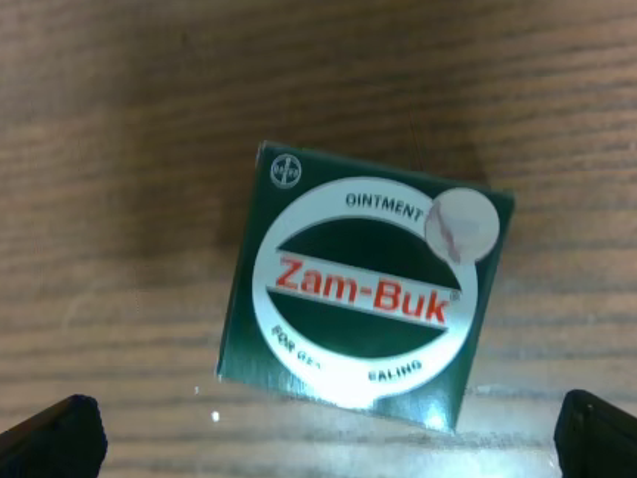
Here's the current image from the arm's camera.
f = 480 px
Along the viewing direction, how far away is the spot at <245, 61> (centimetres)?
14.3 cm

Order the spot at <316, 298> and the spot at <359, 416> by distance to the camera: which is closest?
the spot at <316, 298>

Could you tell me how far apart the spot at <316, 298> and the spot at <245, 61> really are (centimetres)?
7.5 cm

